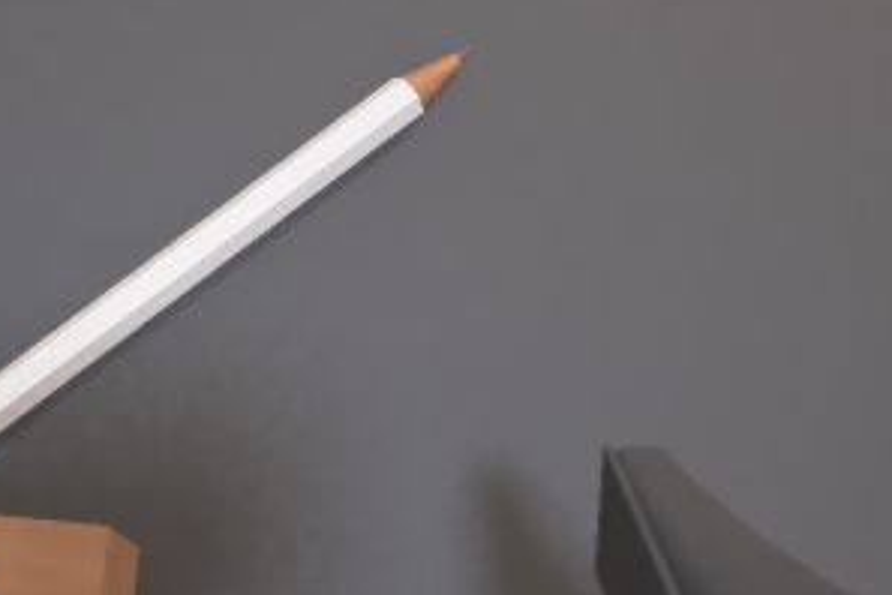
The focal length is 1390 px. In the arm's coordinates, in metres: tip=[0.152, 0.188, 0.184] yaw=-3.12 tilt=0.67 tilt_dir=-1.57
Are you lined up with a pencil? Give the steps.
Pencil: at (172, 271)
Where the gripper would land if lowered vertically: (266, 557)
Gap right in the image ≈ -0.017 m
Gap up in the image ≈ 0.051 m
Image right, in the arm's axes = (cos(yaw), sin(yaw)) = (cos(-3.12), sin(-3.12)) = (-1.000, -0.022)
Image up, in the arm's axes = (-sin(yaw), cos(yaw)) = (0.022, -1.000)
Move = gap right × image right + gap up × image up = -0.017 × (-1.000, -0.022) + 0.051 × (0.022, -1.000) = (0.018, -0.051) m
Target = tip + move = (0.152, 0.188) + (0.018, -0.051) = (0.170, 0.137) m
Length of the move = √(0.018² + (-0.051)²) = 0.054 m
Lined up (within 0.02 m)? 0.054 ≥ 0.02, so no
